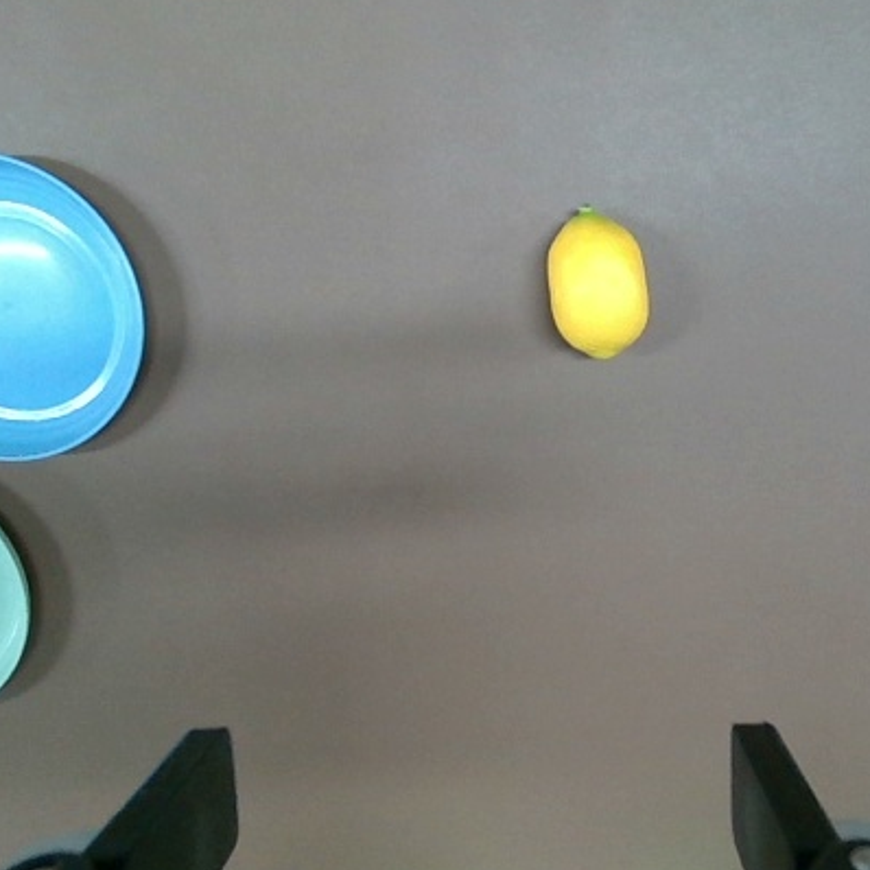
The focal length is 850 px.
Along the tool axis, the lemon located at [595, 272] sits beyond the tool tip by 35 cm.
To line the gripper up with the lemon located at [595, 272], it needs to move 5 cm to the right.
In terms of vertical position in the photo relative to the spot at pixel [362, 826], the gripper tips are further up.
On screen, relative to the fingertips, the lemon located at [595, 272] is higher.
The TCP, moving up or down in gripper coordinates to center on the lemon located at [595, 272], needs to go 11 cm up.
